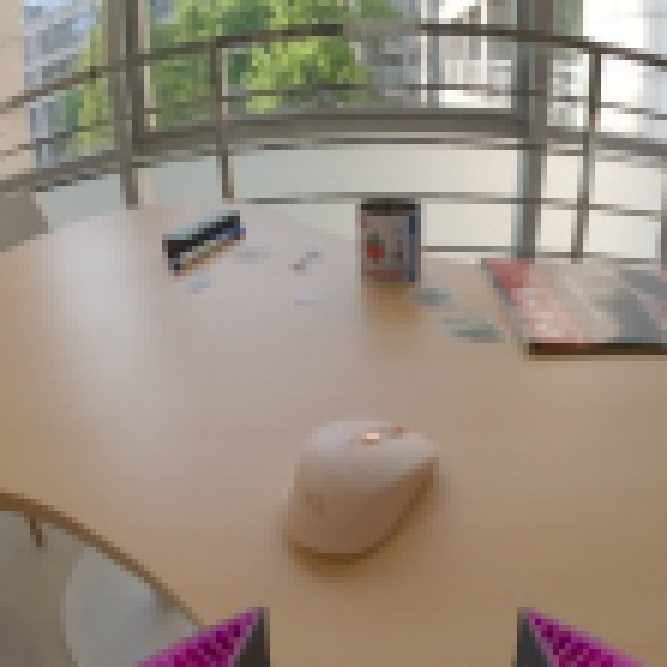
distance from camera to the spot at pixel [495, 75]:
168.1 cm
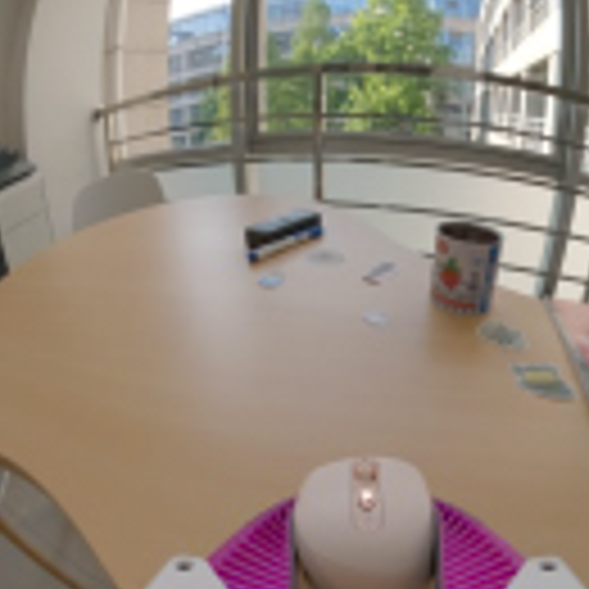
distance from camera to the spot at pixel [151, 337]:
41.1 cm
